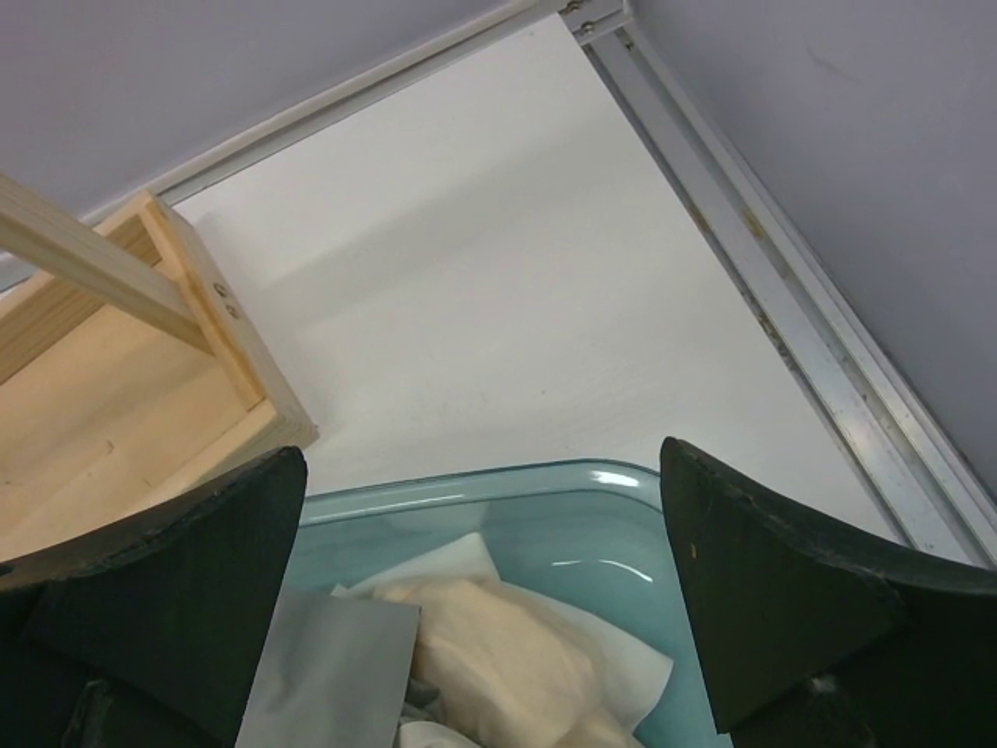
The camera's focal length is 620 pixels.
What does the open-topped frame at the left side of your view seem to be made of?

Light-coloured wood

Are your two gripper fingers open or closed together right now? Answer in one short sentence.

The two gripper fingers are apart, so the gripper is open.

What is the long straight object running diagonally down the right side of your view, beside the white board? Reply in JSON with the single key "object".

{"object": "metal rail"}

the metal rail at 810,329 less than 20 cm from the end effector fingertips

No

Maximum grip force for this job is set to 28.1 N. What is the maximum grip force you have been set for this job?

28.1 N

